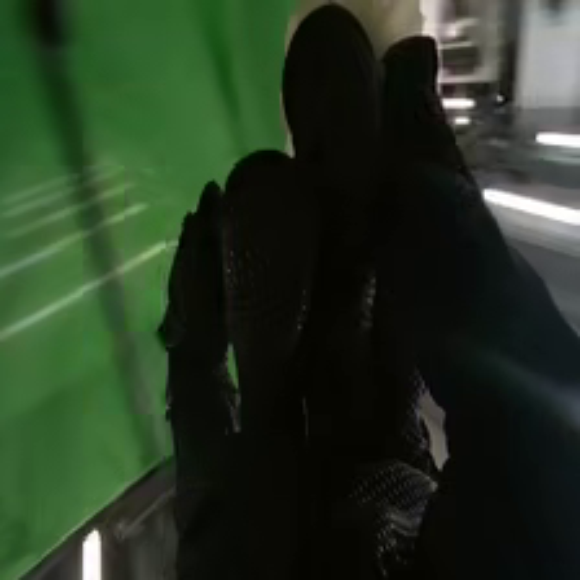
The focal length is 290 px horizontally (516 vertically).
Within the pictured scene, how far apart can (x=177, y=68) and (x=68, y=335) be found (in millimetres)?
677

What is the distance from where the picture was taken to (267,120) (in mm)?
1318

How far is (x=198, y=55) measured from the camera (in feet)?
3.710

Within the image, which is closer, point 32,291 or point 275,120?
point 32,291

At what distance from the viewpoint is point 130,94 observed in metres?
1.001

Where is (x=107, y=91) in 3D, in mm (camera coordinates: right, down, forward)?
(-612, -364, 957)

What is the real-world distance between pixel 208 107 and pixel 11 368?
2.780ft

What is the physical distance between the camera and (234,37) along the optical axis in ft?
3.887

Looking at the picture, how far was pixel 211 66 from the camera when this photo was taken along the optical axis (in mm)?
1166

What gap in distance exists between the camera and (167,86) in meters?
1.073

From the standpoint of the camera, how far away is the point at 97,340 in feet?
3.625

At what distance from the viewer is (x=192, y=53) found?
111.8cm

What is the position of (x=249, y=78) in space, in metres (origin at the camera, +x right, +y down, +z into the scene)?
(-0.183, -0.501, 1.244)

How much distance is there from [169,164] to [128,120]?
0.521 feet

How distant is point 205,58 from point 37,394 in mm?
920

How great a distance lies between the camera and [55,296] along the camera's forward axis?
101.0 cm

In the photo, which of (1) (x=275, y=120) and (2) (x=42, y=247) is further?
(1) (x=275, y=120)

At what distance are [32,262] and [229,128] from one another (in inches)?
29.14

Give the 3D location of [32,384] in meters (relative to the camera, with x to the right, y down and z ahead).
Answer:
(-0.904, 0.189, 1.007)
